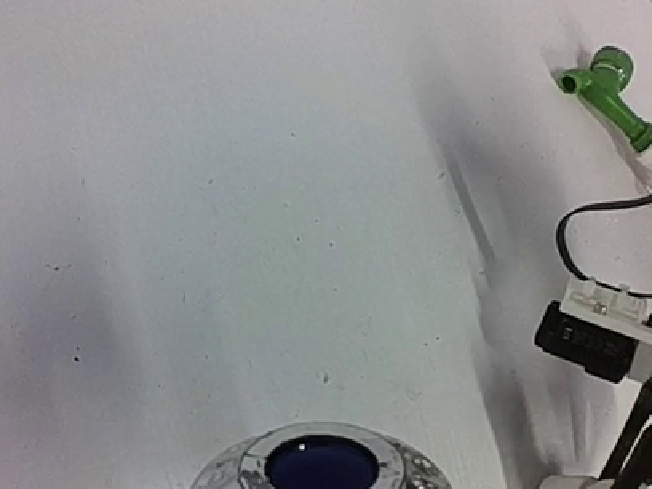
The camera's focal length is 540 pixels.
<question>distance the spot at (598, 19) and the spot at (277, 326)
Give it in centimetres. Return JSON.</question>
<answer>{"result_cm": 47}</answer>
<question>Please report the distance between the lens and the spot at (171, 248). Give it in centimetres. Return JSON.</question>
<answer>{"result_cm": 24}</answer>
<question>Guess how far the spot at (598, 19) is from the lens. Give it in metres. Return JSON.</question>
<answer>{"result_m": 0.49}</answer>
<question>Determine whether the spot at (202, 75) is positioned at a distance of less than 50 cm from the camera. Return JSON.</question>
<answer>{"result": true}</answer>
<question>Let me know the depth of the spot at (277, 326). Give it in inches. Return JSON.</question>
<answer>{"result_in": 10}</answer>
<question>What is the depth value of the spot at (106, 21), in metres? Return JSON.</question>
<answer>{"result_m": 0.26}</answer>
